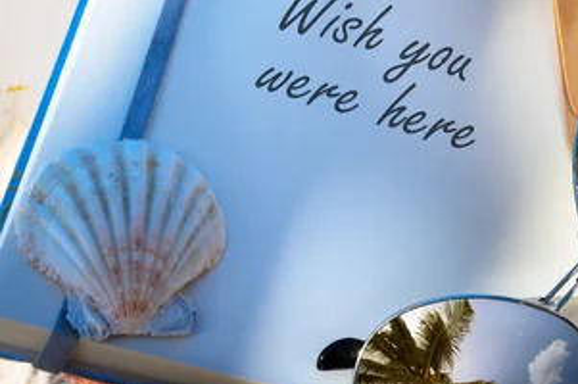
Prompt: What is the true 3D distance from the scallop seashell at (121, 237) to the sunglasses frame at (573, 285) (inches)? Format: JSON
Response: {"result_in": 4.9}

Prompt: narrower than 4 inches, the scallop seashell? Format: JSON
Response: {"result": true}

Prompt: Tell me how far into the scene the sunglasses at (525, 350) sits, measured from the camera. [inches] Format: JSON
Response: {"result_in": 18.2}

